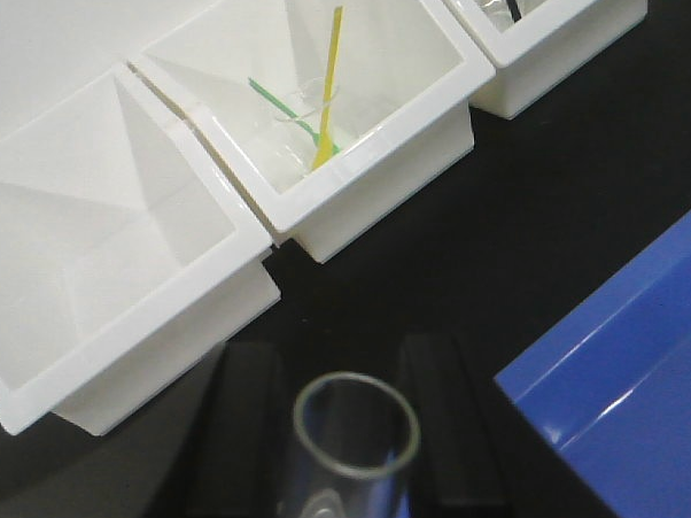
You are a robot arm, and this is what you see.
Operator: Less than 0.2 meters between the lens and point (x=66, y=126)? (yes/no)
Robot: No
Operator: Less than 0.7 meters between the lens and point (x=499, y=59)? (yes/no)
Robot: Yes
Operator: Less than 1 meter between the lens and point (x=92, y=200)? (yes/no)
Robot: Yes
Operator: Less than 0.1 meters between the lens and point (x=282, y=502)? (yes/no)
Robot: Yes
